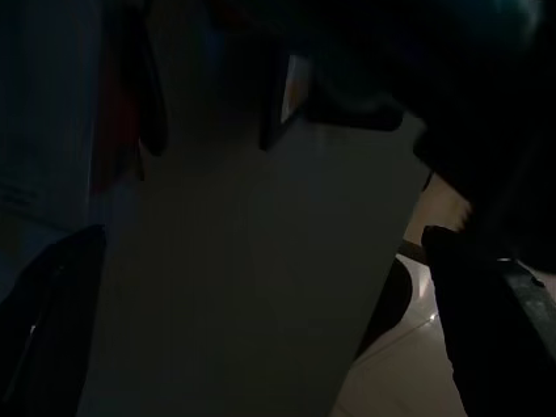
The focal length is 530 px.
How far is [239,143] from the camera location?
0.275 meters

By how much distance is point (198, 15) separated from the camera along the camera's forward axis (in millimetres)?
221

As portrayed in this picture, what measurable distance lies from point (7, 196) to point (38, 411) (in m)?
0.114

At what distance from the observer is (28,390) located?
6.5 cm

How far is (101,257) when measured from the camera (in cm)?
10.4

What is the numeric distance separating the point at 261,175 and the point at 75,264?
0.719ft

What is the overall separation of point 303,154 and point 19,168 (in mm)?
193

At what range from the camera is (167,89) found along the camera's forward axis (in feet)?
0.738

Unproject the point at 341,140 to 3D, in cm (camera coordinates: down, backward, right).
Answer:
(-4.4, -34.8, 4.1)

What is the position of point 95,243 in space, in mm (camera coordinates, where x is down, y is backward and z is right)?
(7, -97, -35)

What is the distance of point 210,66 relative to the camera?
0.238 meters

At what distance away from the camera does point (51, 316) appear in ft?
0.243

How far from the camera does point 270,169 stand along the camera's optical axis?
0.306 metres

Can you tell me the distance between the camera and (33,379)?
67 mm

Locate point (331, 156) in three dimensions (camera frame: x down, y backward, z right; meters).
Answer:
(-0.034, -0.346, 0.034)
